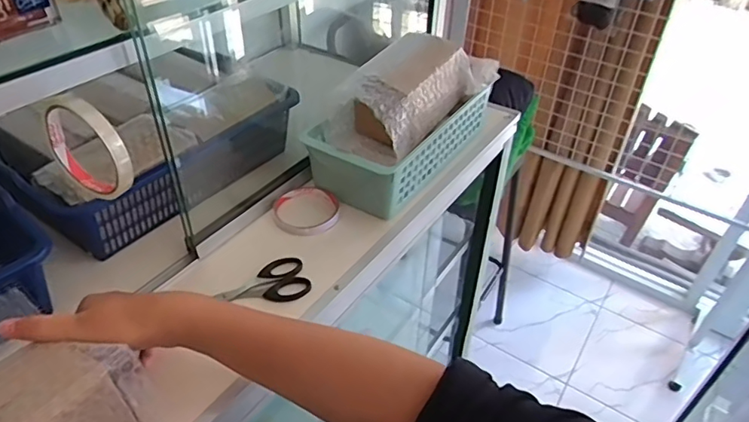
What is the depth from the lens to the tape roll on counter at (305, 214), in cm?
64.7
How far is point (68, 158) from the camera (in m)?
0.434
